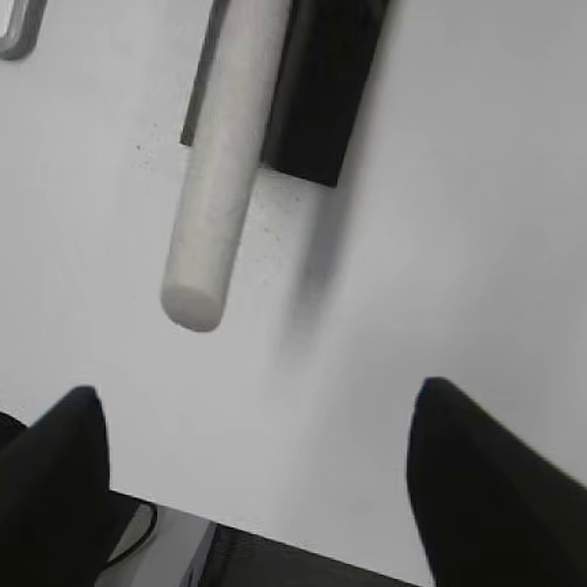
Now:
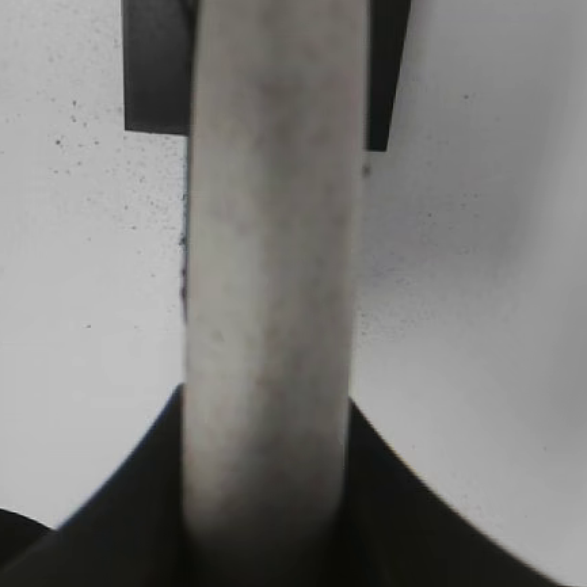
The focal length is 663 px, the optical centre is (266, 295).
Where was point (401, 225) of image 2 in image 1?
[341, 240]
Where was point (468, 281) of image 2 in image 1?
[381, 288]
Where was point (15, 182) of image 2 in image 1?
[104, 166]
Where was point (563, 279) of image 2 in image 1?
[444, 300]
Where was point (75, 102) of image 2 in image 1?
[155, 124]
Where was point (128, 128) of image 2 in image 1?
[182, 143]
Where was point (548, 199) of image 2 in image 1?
[435, 239]
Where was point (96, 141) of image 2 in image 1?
[161, 150]
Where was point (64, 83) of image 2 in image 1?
[151, 112]
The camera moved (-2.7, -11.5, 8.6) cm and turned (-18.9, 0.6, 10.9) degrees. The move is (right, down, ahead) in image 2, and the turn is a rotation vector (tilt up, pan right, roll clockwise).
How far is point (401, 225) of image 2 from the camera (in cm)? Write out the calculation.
In image 1: (341, 240)
Lens distortion: small
With the camera's turn undone = (341, 240) rotated by (18.9, -0.6, -10.9) degrees = (305, -8)
Shift in y = -8 - 225 = -233 px
Pixels from centre = -8 - 295 = -303 px
Depth = (focal length × move down - pixels from centre × move ahead) / shift = (663 × (-11.5) - (-303) × 8.6) / (-233) = (-7624.5 - (-2605.8)) / (-233) = -5018.7 / (-233) = 21.5 cm
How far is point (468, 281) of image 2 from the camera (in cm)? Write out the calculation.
In image 1: (381, 288)
Lens distortion: small
With the camera's turn undone = (381, 288) rotated by (18.9, -0.6, -10.9) degrees = (356, 39)
Shift in y = 39 - 281 = -242 px
Pixels from centre = 39 - 295 = -256 px
Depth = (focal length × move down - pixels from centre × move ahead) / shift = (663 × (-11.5) - (-256) × 8.6) / (-242) = (-7624.5 - (-2201.6)) / (-242) = -5422.9 / (-242) = 22.4 cm
